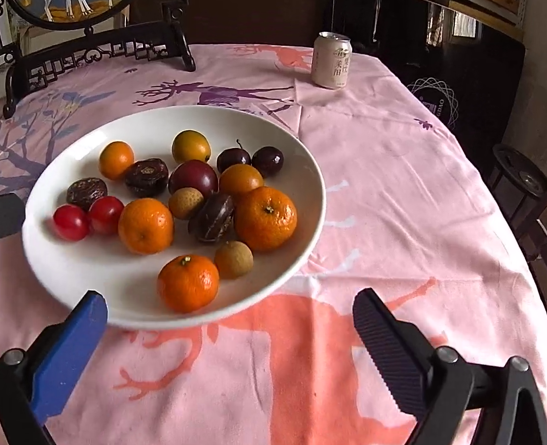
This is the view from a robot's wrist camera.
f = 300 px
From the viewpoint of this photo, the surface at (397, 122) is 38.5 cm away.
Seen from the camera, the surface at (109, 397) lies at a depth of 14.2 cm.
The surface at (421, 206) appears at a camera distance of 27.6 cm.
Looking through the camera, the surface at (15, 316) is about 15.8 cm away.
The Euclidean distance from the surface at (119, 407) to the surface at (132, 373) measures 2.5 cm.
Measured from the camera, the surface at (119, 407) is 13.9 cm away.
